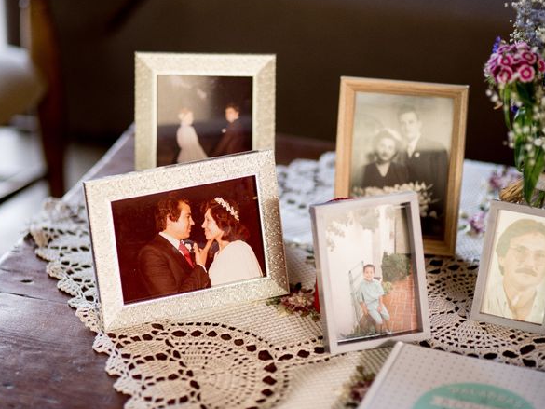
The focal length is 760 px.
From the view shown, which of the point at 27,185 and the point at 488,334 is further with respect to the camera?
the point at 27,185

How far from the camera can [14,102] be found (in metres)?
1.88

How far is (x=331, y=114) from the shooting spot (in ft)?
7.80

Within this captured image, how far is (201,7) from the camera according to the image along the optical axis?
2.31 metres

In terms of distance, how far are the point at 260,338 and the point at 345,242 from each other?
17 centimetres

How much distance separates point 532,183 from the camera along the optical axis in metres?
0.97

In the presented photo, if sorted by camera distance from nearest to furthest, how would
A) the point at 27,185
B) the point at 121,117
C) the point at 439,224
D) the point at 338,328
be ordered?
the point at 338,328 < the point at 439,224 < the point at 27,185 < the point at 121,117

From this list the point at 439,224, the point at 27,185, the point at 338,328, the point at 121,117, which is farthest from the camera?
the point at 121,117

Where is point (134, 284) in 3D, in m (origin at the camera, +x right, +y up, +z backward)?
(-0.18, -0.10, -0.99)

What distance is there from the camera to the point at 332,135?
2.42 metres

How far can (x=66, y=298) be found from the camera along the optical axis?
1064 millimetres

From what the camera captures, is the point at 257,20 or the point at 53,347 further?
the point at 257,20

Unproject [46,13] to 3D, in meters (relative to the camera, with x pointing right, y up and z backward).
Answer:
(-0.60, 0.51, -2.00)

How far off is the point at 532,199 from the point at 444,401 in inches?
13.0

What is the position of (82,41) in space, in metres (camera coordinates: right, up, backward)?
(-0.63, 0.54, -2.51)

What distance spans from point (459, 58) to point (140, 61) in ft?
4.04

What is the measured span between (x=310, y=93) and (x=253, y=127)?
1.13 meters

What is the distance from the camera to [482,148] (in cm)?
230

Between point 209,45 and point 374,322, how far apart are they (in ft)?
5.17

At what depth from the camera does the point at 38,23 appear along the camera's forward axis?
1.99m

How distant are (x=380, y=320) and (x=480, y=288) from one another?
0.49ft

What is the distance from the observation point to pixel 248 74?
48.9 inches
